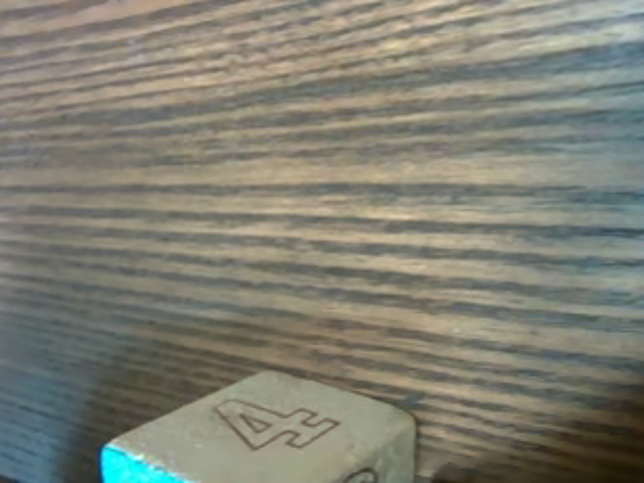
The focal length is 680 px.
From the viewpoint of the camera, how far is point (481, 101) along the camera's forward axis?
8.2 cm

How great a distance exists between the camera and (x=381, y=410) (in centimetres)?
9.7

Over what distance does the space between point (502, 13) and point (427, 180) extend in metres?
0.023

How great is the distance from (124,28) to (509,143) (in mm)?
72

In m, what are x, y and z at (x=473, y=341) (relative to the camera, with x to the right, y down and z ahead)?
(0.020, 0.013, 0.088)

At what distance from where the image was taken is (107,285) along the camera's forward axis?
13.9 cm

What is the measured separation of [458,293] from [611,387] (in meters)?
0.023

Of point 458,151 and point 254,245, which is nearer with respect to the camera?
point 458,151

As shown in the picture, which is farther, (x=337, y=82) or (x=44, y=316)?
(x=44, y=316)

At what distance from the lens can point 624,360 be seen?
0.247ft

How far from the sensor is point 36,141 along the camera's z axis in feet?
0.475

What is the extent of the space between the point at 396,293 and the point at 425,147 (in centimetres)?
2.1

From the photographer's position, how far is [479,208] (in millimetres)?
84

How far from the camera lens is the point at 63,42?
0.437 ft

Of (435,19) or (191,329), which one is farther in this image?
(191,329)

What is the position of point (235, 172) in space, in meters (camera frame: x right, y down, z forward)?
(-0.013, -0.011, 0.111)

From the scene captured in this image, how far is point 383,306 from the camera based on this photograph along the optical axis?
9.7 centimetres

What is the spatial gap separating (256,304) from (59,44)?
0.202 ft

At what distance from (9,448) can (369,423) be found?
0.398 ft

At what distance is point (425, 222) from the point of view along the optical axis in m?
0.090

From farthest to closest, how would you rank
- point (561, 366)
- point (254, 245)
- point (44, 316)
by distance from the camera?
point (44, 316) > point (254, 245) > point (561, 366)

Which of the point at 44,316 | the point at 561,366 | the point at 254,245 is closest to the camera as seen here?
the point at 561,366

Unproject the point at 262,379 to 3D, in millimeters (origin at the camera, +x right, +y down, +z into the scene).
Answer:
(-9, 22, 109)
